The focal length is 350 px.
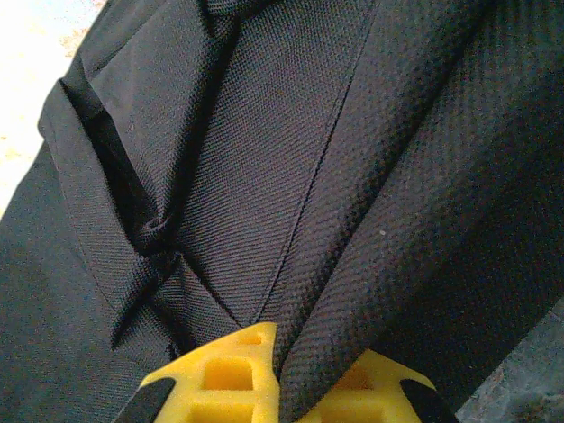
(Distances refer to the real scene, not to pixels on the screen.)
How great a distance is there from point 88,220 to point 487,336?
5.69 inches

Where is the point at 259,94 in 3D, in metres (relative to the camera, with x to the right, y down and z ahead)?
(-0.007, -0.036, 0.109)

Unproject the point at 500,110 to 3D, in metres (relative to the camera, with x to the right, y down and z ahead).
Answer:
(0.032, -0.015, 0.050)

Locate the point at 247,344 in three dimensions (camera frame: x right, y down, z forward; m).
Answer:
(-0.008, 0.030, 0.079)

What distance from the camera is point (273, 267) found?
0.338ft

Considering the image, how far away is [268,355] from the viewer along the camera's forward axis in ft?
0.239

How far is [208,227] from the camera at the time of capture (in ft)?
0.400

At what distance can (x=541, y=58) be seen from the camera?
0.048 meters

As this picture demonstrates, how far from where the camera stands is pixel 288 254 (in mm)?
100

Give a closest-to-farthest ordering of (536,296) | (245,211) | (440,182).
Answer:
1. (440,182)
2. (536,296)
3. (245,211)

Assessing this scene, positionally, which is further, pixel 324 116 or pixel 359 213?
pixel 324 116

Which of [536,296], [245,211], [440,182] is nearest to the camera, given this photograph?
[440,182]

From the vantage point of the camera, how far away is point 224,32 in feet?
0.361

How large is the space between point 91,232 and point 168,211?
0.038 meters

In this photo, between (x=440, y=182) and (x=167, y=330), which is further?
(x=167, y=330)

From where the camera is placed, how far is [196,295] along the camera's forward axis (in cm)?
12.1

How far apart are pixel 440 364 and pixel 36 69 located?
0.605m

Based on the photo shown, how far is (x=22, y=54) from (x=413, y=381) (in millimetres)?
606

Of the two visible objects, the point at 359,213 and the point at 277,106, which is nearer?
the point at 359,213

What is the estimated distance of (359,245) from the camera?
0.059 m

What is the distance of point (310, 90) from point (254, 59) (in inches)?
0.95

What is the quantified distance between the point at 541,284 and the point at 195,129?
110mm

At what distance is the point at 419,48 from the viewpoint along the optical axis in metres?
0.055
